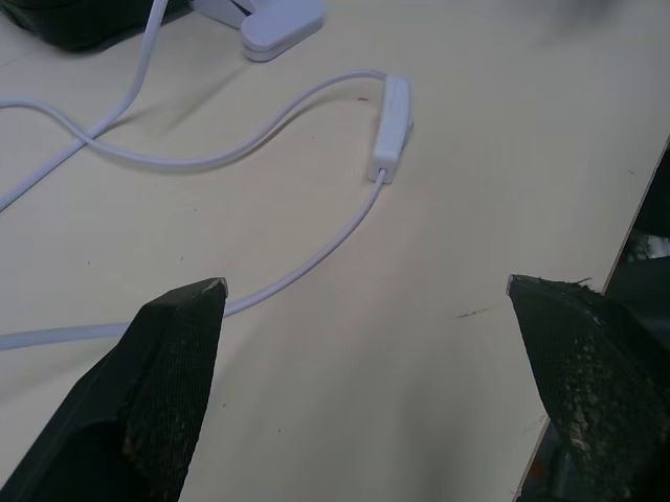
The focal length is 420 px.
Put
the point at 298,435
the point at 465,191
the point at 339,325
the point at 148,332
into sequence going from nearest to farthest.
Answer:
the point at 148,332 < the point at 298,435 < the point at 339,325 < the point at 465,191

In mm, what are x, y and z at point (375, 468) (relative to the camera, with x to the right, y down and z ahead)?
(14, 76, 145)

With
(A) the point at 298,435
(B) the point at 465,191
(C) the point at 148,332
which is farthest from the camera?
(B) the point at 465,191

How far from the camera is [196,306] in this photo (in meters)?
0.084

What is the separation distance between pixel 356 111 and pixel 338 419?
0.580ft

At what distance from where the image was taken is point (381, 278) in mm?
189

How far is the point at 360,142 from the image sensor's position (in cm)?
23.6

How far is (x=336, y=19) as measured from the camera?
0.998 ft

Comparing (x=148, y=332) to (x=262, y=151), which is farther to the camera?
(x=262, y=151)

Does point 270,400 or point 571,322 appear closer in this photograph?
point 571,322

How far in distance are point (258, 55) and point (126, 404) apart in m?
0.266

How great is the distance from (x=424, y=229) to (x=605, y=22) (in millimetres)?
242

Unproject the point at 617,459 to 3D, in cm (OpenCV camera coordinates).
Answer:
(4.5, 3.3, 6.5)

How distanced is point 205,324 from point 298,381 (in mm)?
82

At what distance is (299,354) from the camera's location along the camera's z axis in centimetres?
16.9

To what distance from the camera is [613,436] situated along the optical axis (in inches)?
2.58

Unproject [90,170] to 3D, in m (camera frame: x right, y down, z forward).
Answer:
(-0.134, -0.045, 0.223)

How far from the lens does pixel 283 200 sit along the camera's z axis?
215 millimetres

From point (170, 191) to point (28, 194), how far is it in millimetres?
75

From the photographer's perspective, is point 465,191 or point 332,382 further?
point 465,191

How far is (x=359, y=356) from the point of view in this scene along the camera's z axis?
0.554 ft

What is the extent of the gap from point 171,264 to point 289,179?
0.075m

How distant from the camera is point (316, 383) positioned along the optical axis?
162 millimetres
